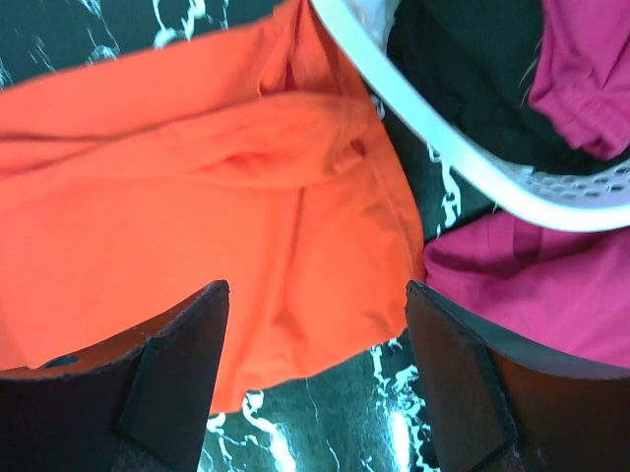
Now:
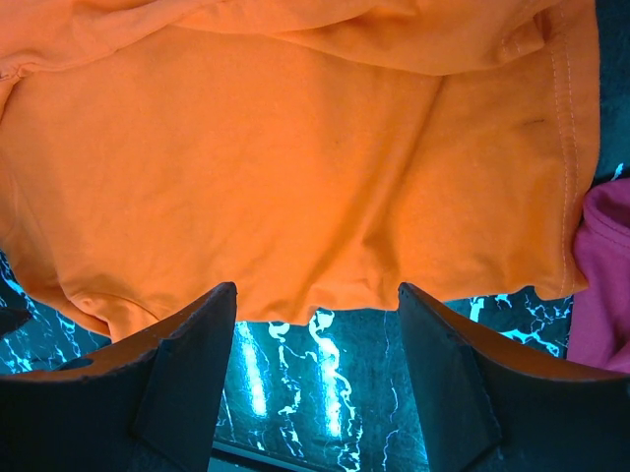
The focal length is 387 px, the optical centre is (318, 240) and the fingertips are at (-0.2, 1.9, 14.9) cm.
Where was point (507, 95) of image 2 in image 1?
[349, 193]
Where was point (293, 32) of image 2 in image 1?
[182, 173]
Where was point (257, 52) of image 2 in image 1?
[155, 189]
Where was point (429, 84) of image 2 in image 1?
[293, 194]
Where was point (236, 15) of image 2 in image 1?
[134, 165]
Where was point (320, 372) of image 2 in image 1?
[262, 453]
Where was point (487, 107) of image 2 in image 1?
[338, 203]
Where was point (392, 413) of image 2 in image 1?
out of view
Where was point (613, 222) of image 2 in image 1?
[445, 268]
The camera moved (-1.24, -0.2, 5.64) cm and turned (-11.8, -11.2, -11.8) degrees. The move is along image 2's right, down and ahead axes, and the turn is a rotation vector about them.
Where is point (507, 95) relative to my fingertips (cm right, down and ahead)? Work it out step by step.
Same point in image 1: (349, 193)
Lens distortion: small
Corrected for the turn = (349, 193) rotated by (11.8, 11.2, 11.8) degrees = (449, 122)
Parallax in x = 449 - 507 = -58 px
Pixels from centre = 449 - 318 = 131 px
Depth = (focal length * move right - pixels from centre * move ahead) / parallax = (387 * (-1.24) - 131 * 5.64) / (-58) = (-479.88 - 738.84) / (-58) = -1218.72 / (-58) = 21.0 cm
Right of the camera ~ 10.4 cm
Down from the camera ~ -8.0 cm
Offset = (right, down, depth) - fingertips = (10.4, -8.0, 21.0) - (-0.2, 1.9, 14.9) = (10.6, -9.9, 6.1) cm
Is that point where the fingertips would close? no
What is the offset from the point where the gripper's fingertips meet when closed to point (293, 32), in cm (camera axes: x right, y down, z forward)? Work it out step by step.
Same point in image 1: (182, 173)
Lens distortion: small
Corrected for the turn = (182, 173) rotated by (11.8, 11.2, 11.8) degrees = (281, 72)
Parallax in y = 72 - 32 = 40 px
Pixels from centre = 72 - 240 = -168 px
Depth = (focal length * move down - pixels from centre * move ahead) / parallax = (387 * (-0.2) - (-168) * 5.64) / 40 = (-77.4 - (-947.52)) / 40 = 870.12 / 40 = 21.8 cm
Right of the camera = (x - centre x) * depth / focal length = (293 - 318) * 21.8 / 387 = -1.4 cm
Down from the camera = (y - centre y) * depth / focal length = (32 - 240) * 21.8 / 387 = -11.7 cm
Offset = (right, down, depth) - fingertips = (-1.4, -11.7, 21.8) - (-0.2, 1.9, 14.9) = (-1.2, -13.6, 6.9) cm
Is that point where the fingertips would close? no
